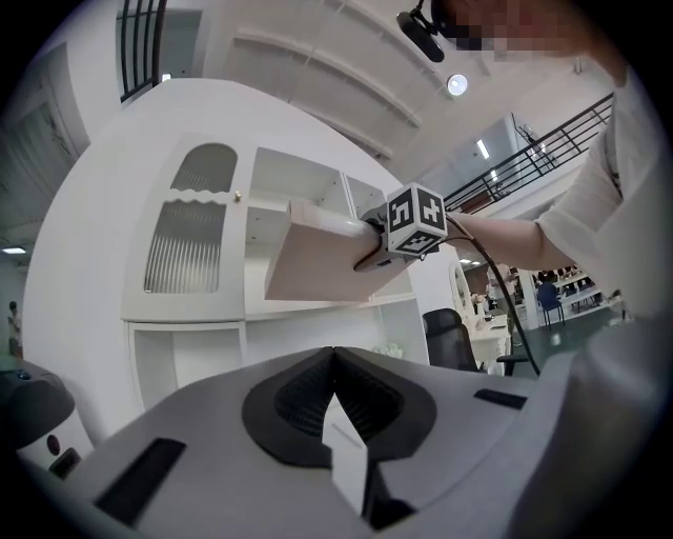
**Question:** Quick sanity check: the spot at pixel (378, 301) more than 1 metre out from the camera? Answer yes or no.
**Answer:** no

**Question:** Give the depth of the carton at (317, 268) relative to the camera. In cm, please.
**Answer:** around 31.4 centimetres

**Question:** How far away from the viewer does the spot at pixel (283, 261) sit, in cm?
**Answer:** around 27.1 centimetres

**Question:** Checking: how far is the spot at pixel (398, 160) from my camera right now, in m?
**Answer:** around 4.468 metres

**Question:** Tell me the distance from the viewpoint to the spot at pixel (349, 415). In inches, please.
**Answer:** around 3.4 inches

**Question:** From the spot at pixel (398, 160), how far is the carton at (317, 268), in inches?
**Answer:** around 232.7 inches

